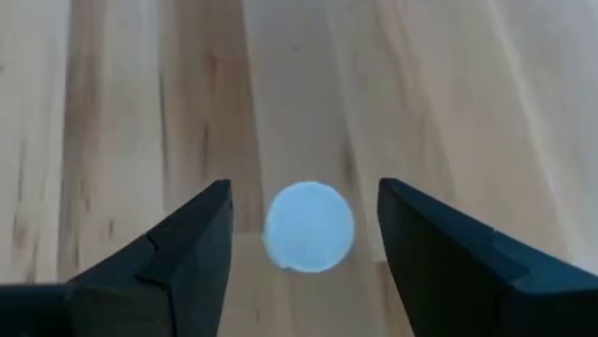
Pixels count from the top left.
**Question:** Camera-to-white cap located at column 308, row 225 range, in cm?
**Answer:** About 12.4 centimeters

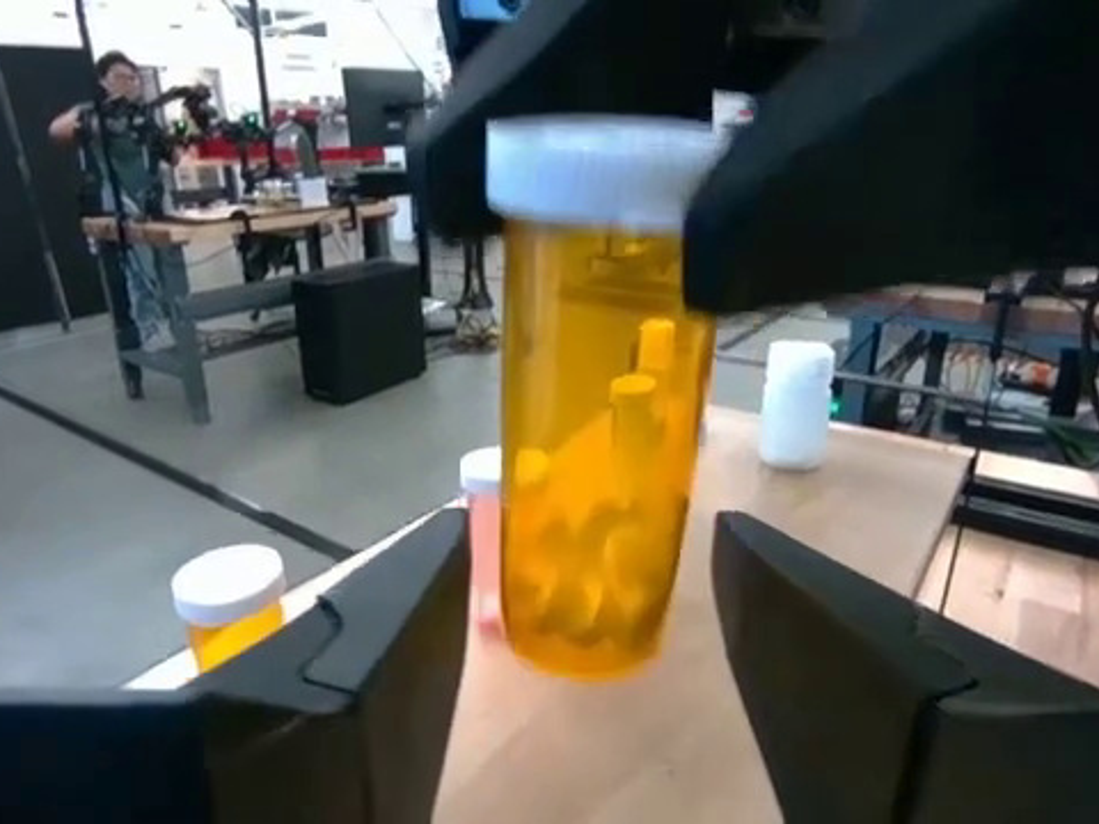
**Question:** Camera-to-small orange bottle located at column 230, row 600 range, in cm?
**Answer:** About 17.7 centimeters

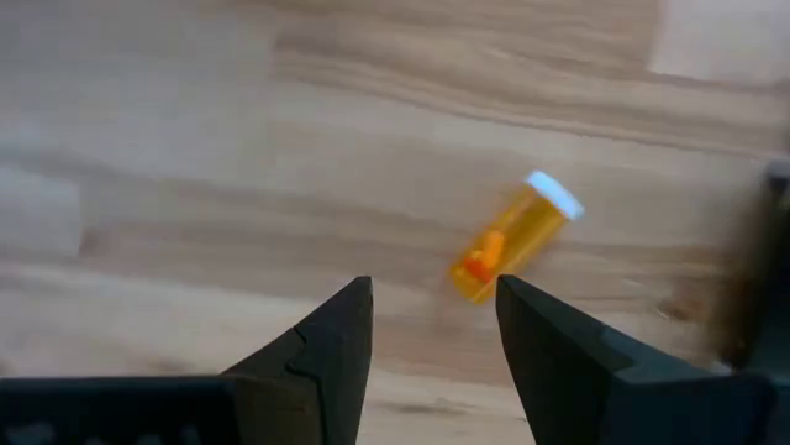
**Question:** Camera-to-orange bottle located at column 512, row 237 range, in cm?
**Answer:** About 19.4 centimeters

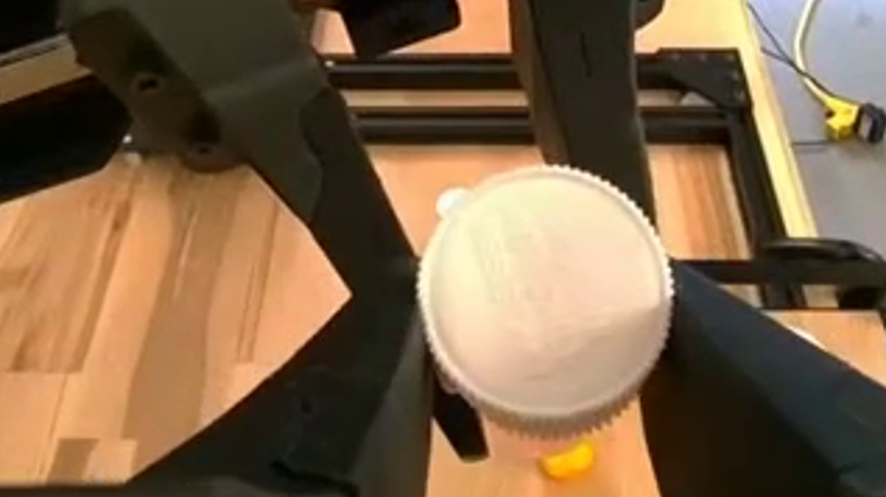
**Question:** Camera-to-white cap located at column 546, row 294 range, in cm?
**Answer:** About 9.0 centimeters

